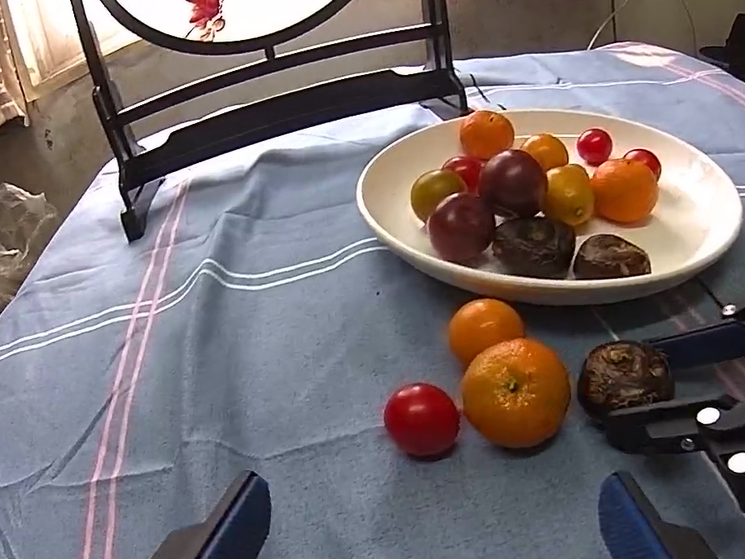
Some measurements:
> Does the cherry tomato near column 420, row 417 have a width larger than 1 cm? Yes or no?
yes
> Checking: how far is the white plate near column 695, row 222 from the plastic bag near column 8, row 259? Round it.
Estimated: 115 cm.
